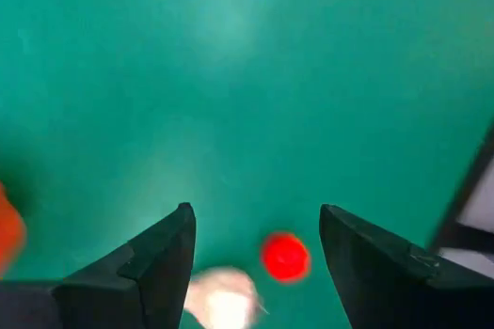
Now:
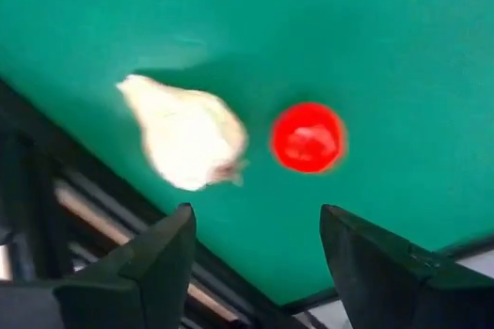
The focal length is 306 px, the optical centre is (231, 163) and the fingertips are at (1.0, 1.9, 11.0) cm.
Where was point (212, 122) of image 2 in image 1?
[227, 290]
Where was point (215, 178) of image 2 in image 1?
[253, 320]
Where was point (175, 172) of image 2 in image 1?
out of view
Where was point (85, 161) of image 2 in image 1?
out of view
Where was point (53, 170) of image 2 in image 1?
out of view
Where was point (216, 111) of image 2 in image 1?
[227, 281]
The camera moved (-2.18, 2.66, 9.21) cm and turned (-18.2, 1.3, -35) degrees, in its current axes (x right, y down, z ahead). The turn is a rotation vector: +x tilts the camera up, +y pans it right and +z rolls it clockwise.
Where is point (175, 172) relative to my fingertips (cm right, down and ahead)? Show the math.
Same point in image 1: out of view, so can't triangulate
Estimated depth ≈ 14.1 cm
Right of the camera = (x − centre x) × depth / focal length = (175 − 231) × 14.1 / 306 = -2.6 cm
Down from the camera = (y − centre y) × depth / focal length = (172 − 163) × 14.1 / 306 = 0.4 cm
From the fingertips = (right, down, depth) − fingertips = (-2.6, 0.4, 14.1) − (1.0, 1.9, 11.0) = (-3.6, -1.5, 3.1) cm
Would the fingertips close on that exact spot? no
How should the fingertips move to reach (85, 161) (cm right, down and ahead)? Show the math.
Same point in image 1: out of view, so can't triangulate
Estimated depth ≈ 17.3 cm
Right of the camera = (x − centre x) × depth / focal length = (85 − 231) × 17.3 / 306 = -8.3 cm
Down from the camera = (y − centre y) × depth / focal length = (161 − 163) × 17.3 / 306 = -0.1 cm
From the fingertips = (right, down, depth) − fingertips = (-8.3, -0.1, 17.3) − (1.0, 1.9, 11.0) = (-9.3, -2.0, 6.3) cm
Would the fingertips close on that exact spot? no
